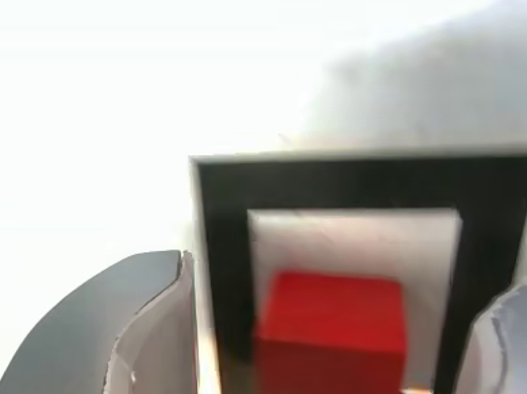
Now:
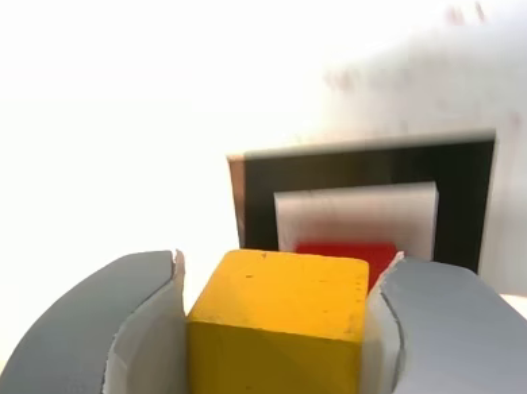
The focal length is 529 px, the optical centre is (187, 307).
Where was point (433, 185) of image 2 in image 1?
[453, 211]
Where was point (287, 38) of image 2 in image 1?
[274, 7]
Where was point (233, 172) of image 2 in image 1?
[197, 178]
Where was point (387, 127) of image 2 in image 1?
[399, 132]
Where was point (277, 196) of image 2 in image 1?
[251, 214]
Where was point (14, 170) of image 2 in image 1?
out of view
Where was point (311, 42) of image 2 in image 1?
[306, 14]
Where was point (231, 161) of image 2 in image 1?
[196, 164]
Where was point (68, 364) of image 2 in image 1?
on the gripper
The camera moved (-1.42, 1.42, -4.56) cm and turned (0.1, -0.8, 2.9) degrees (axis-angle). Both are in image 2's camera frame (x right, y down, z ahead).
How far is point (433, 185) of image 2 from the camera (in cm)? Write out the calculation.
In image 1: (453, 211)
Lens distortion: small
Corrected for the turn = (453, 211) rotated by (-0.1, 0.8, -2.9) degrees = (457, 198)
Shift in x = 457 - 433 = 24 px
Pixels from centre = 457 - 187 = 270 px
Depth = (focal length × move right - pixels from centre × move ahead) / shift = (529 × (-1.42) - 270 × (-4.56)) / 24 = (-751.18 - (-1231.2)) / 24 = 480.02 / 24 = 20.0 cm
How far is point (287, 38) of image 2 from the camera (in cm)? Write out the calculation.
In image 1: (274, 7)
Lens distortion: small
Corrected for the turn = (274, 7) rotated by (-0.1, 0.8, -2.9) degrees = (266, 3)
Shift in y = 3 - 38 = -35 px
Pixels from centre = 3 - 307 = -304 px
Depth = (focal length × move down - pixels from centre × move ahead) / shift = (529 × 1.42 - (-304) × (-4.56)) / (-35) = (751.18 - 1386.24) / (-35) = -635.06 / (-35) = 18.1 cm
